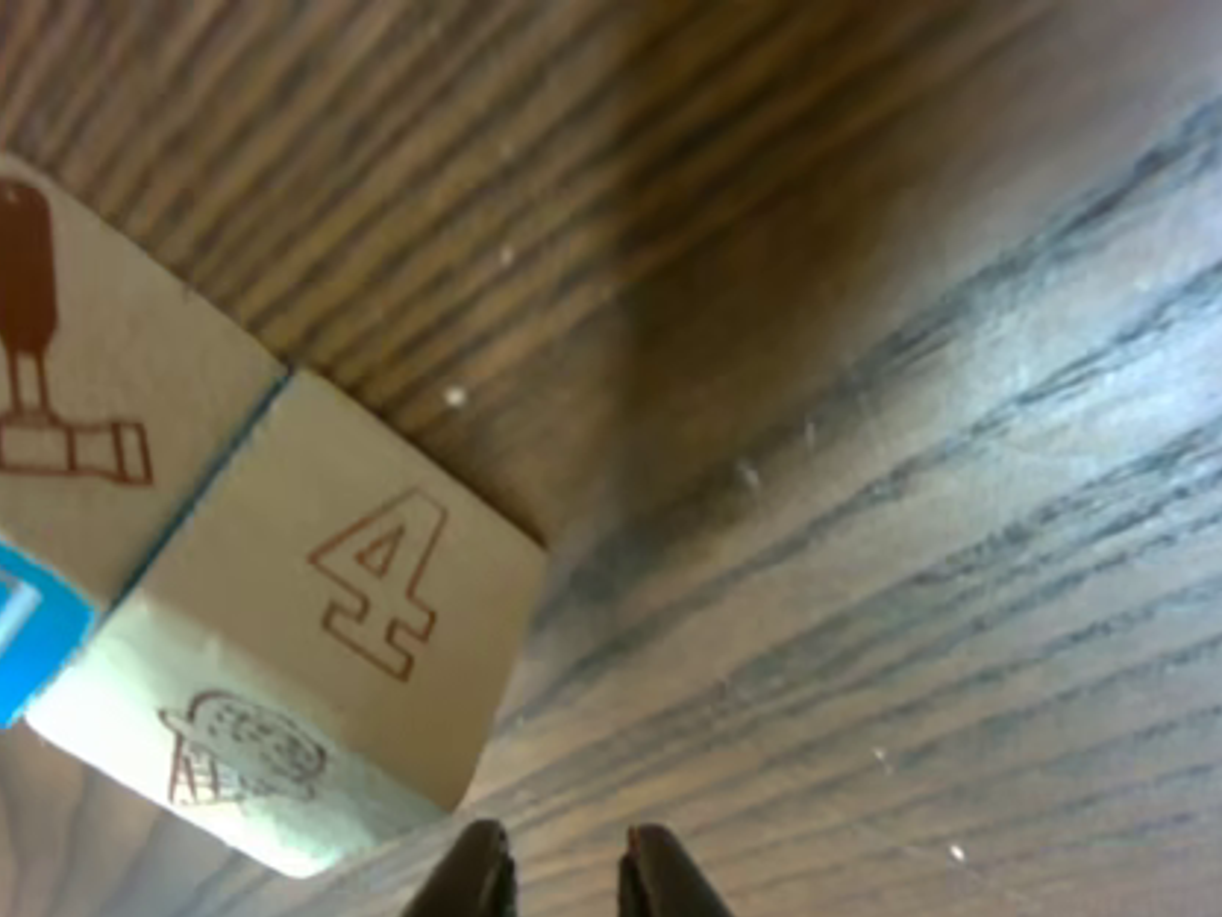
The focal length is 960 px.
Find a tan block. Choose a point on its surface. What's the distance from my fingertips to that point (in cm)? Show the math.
Where the fingertips would meet: pixel (559, 875), depth ≈ 9.5 cm
Tan block: pixel (280, 692), depth ≈ 7.3 cm
Forward = object depth − fingertip depth = 7.3 − 9.5 = -2.2 cm
Right of the fingertips ≈ -2.1 cm
Down from the fingertips ≈ -2.2 cm
Total distance = √(forward² + right² + down²) = √((-2.2)² + (-2.1)² + (-2.2)²) = 3.8 cm
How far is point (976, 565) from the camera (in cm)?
8.6
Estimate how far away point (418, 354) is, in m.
0.085
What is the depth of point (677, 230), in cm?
7.1
